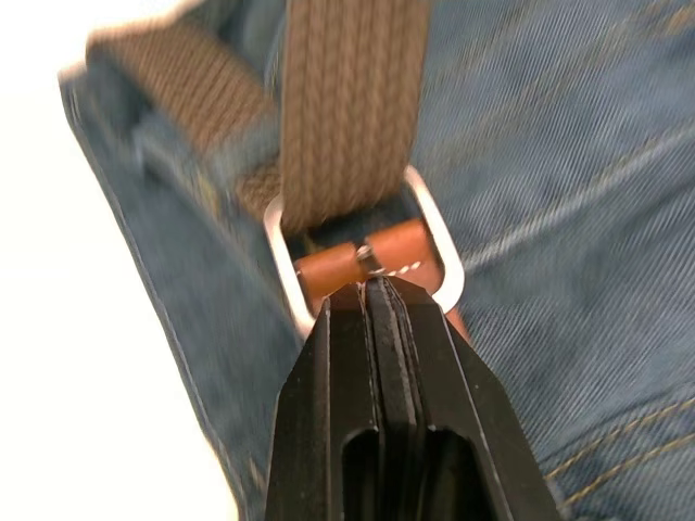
Given the surface at 627,495 and the surface at 577,249, the farther one from the lens is the surface at 577,249.
The buckle at pixel 364,245 appears at a camera distance of 10.0 centimeters.
Relative to the camera, the surface at 516,250 sits at a depth of 11.0 centimeters.
From the camera's viewpoint, the closer of the surface at 399,389 and the surface at 453,202 is the surface at 399,389.
The camera depth at the surface at 503,343 is 10.4 centimeters.
The distance between the camera and the surface at 239,292 comes out to 12.9 centimeters.
